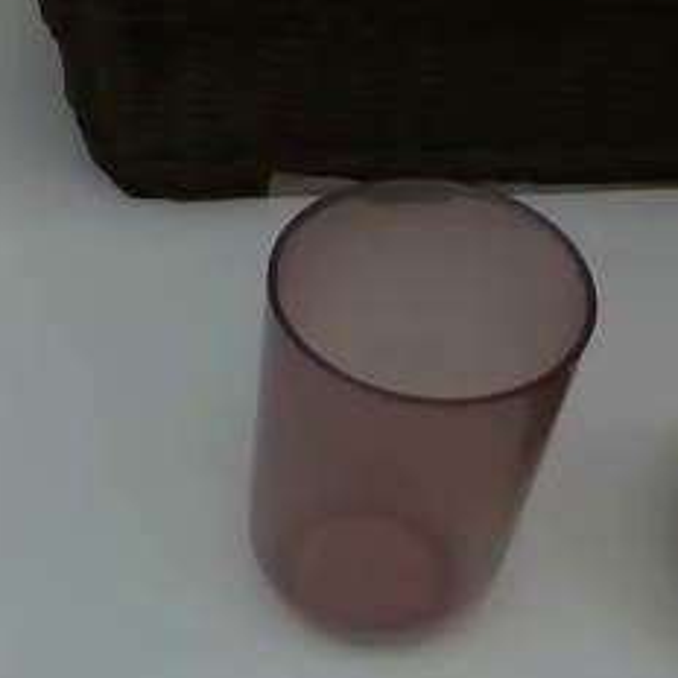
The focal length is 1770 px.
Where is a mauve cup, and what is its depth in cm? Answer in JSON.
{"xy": [431, 317], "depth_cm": 39.4}
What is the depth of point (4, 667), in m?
0.433
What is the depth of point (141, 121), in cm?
50.2
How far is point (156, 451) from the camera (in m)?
0.476
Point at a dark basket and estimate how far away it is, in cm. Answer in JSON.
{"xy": [515, 18], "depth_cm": 46.8}
